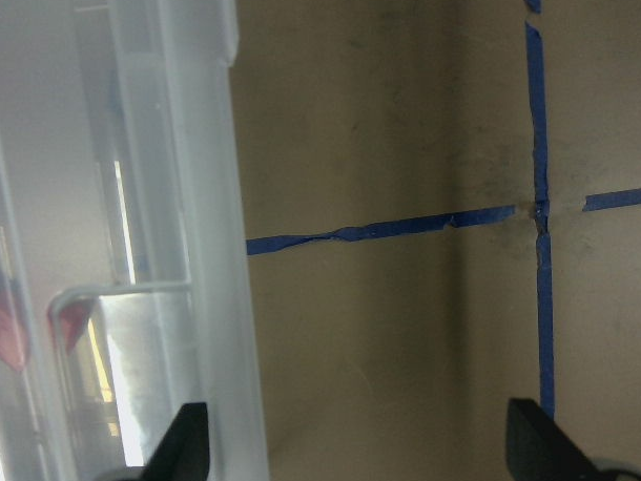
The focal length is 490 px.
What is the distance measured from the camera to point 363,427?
34.0cm

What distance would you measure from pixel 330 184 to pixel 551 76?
5.99 inches

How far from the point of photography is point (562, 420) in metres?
0.345

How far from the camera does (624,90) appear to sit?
0.989 ft

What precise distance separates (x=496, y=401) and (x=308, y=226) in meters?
0.181

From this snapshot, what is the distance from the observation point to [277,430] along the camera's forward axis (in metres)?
0.338

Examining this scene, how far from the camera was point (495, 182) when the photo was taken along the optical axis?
1.018 feet

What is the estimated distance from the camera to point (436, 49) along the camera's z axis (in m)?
0.293

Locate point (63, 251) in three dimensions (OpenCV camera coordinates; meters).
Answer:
(-0.156, 0.007, 0.297)

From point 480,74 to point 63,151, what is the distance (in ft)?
0.837

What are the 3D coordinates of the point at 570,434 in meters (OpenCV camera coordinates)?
(0.179, 0.139, 0.347)

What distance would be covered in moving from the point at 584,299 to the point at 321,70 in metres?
0.232

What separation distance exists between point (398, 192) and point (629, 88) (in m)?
0.159

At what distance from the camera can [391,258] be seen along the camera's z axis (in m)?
0.318

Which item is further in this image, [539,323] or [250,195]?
[539,323]

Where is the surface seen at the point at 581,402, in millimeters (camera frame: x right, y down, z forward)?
(185, 115, 343)

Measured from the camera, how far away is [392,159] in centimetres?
30.5

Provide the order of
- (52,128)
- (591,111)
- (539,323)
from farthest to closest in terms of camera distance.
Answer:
(539,323) > (591,111) > (52,128)

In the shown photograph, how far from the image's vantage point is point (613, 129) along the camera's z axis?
0.306m

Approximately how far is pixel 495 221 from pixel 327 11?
168mm

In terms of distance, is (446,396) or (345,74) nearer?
(345,74)

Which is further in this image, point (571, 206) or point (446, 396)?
point (446, 396)

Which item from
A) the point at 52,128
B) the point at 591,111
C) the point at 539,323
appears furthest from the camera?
the point at 539,323
